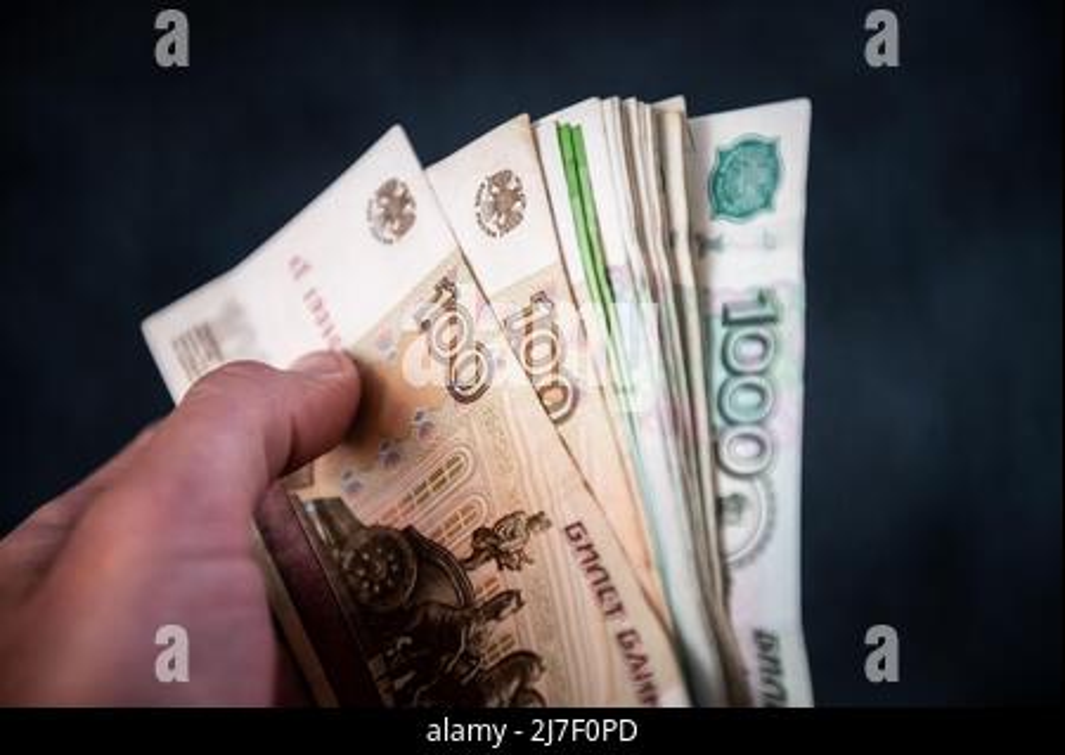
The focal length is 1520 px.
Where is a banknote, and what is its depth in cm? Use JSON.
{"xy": [756, 370], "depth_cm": 31.3}
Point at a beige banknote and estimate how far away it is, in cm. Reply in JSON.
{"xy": [424, 474], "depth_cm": 30.9}
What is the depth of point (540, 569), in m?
0.301
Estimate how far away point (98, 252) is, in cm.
37.5
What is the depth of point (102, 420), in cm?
39.6
